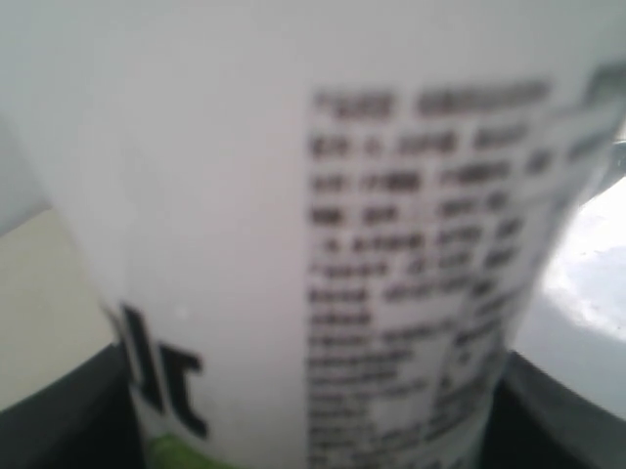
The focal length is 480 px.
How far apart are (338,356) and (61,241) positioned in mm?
249

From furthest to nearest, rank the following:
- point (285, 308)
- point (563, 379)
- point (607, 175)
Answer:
1. point (607, 175)
2. point (563, 379)
3. point (285, 308)

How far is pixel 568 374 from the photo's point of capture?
0.152m

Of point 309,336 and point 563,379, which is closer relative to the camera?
point 309,336

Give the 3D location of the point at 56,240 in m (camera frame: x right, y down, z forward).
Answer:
(-0.139, 0.015, 0.266)

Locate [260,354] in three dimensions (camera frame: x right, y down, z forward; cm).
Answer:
(-0.6, 1.8, 6.0)

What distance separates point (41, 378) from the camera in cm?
18.5

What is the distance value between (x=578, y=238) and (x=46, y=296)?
23.8cm

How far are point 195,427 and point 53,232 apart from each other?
245mm

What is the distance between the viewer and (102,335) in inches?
7.88

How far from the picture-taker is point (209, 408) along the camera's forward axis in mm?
65

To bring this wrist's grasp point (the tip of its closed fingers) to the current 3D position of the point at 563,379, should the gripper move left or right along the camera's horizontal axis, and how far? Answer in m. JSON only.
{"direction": "right", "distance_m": 0.077}

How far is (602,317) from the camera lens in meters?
0.169

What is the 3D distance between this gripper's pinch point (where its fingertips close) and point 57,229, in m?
0.216

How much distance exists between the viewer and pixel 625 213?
0.213m

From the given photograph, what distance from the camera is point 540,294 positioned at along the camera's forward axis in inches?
7.11

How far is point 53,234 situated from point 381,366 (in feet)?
0.855

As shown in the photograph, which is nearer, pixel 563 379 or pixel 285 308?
pixel 285 308

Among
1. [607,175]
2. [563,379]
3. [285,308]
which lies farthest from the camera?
[607,175]

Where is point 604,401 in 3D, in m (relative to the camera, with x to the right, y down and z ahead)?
(0.086, 0.055, 0.143)

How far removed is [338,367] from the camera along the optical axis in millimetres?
60

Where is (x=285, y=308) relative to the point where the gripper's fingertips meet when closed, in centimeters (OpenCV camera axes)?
(-0.5, -2.0, -6.2)

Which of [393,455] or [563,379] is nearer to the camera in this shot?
[393,455]

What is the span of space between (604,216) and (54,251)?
0.269 m

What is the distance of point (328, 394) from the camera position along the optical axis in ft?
0.202

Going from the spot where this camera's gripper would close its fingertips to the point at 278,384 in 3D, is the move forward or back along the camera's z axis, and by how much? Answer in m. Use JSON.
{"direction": "back", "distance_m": 0.058}

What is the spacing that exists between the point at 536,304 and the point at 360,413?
138 millimetres
